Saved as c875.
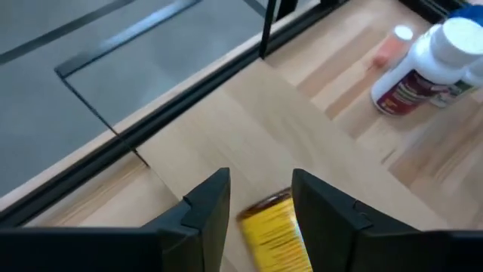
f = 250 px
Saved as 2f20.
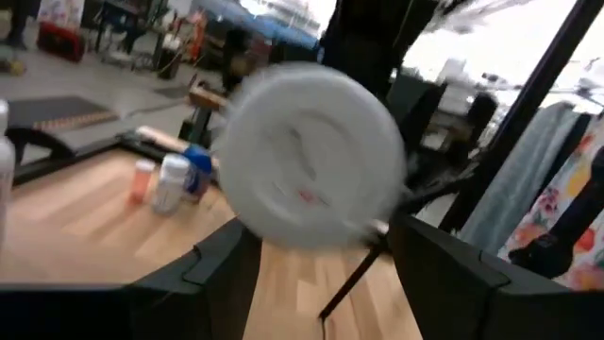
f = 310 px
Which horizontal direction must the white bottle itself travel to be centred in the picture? Right
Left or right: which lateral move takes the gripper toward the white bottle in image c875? Right
